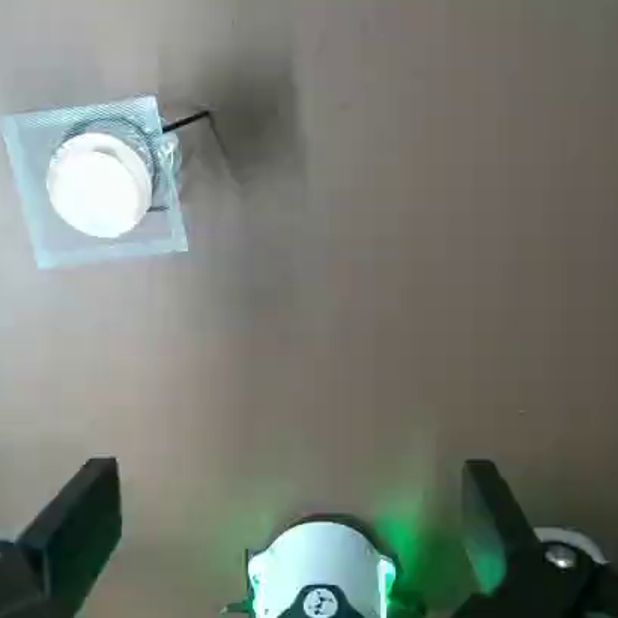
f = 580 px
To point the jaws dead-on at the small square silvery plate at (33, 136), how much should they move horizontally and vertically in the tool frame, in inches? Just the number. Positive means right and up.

[-8.9, 4.7]

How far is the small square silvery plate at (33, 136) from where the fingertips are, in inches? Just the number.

16.0

